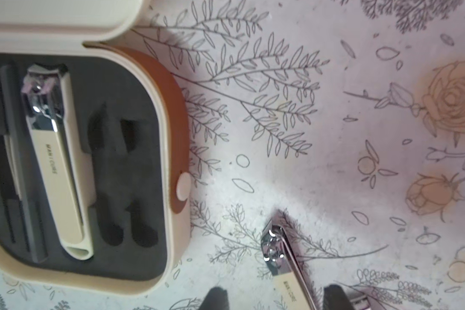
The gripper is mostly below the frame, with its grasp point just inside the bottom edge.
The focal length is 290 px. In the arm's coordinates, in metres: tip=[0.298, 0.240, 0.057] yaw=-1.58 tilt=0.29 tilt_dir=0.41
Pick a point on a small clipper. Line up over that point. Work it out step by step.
Small clipper: pixel (288, 281)
Where the gripper would land: (284, 249)
Error right in the image ≈ 0.002 m
Error up in the image ≈ -0.016 m
Image right, in the arm's axes = (cos(yaw), sin(yaw)) = (cos(-1.58), sin(-1.58)) = (-0.009, -1.000)
Image up, in the arm's axes = (-sin(yaw), cos(yaw)) = (1.000, -0.009)
Move = error right × image right + error up × image up = 0.002 × (-0.009, -1.000) + (-0.016) × (1.000, -0.009) = (-0.016, -0.002) m
Target = tip + move = (0.298, 0.240) + (-0.016, -0.002) = (0.282, 0.238) m
Distance to move = √((-0.016)² + (-0.002)²) = 0.016 m
Lined up before moving (within 0.02 m)? 0.016 < 0.02, so yes
